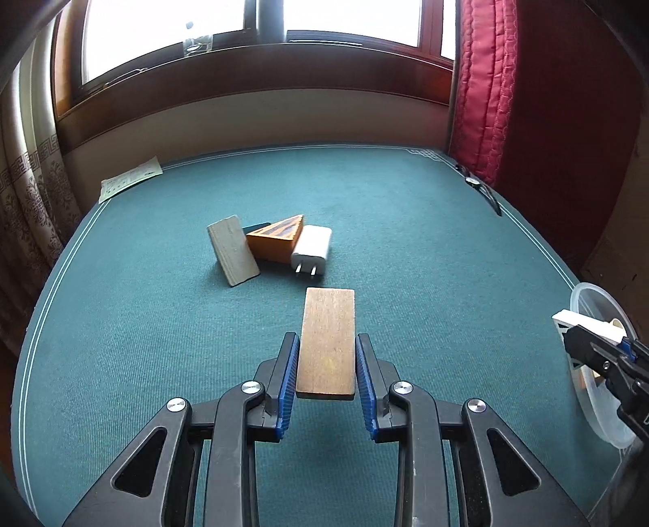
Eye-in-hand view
> Which would a tape measure from the camera show a bigger reading for, the brown wooden block @ (327, 357) or the white plug charger?
the white plug charger
> Picture a shutter sliding down over the image from the top. Which gets covered first: the brown wooden block @ (327, 357) or the orange triangular block @ (273, 242)?
the orange triangular block
> Scanning upward from the bottom edge of the image, which of the orange triangular block @ (273, 242) or the brown wooden block @ (327, 357) do you hit first?
the brown wooden block
